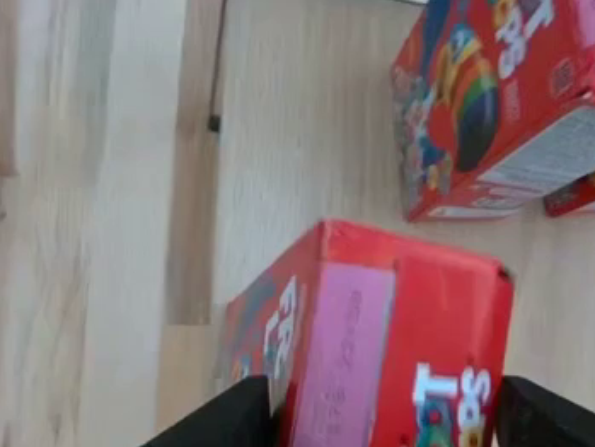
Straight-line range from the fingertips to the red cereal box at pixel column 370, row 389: 19 mm.
